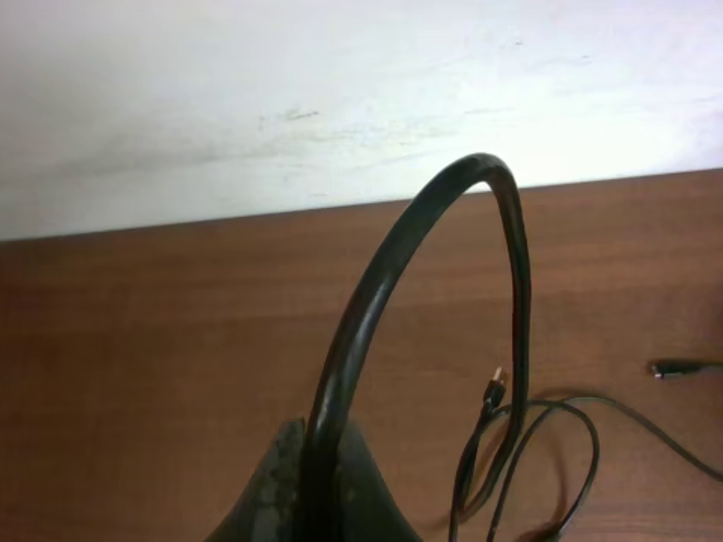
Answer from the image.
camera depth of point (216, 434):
54.4 centimetres
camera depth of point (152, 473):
52.9 centimetres
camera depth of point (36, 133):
50.9 centimetres
